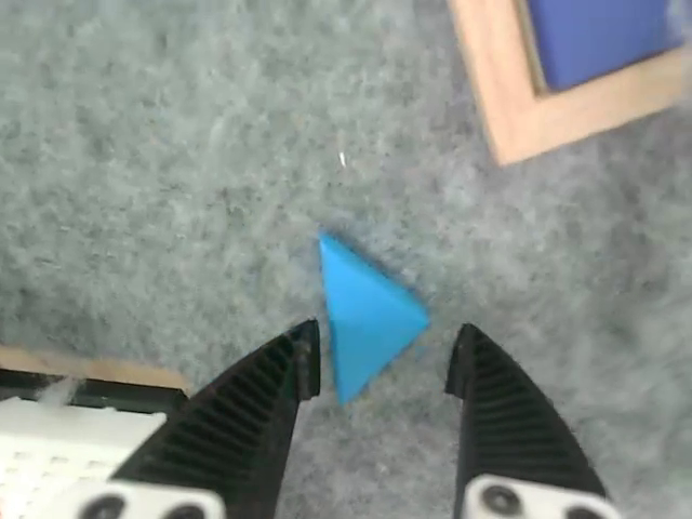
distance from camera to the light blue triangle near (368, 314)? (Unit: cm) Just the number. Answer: 11.7
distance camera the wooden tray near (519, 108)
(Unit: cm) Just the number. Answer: 9.1
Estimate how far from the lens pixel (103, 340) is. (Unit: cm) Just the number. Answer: 13.5
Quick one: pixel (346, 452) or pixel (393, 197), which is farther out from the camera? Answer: pixel (346, 452)
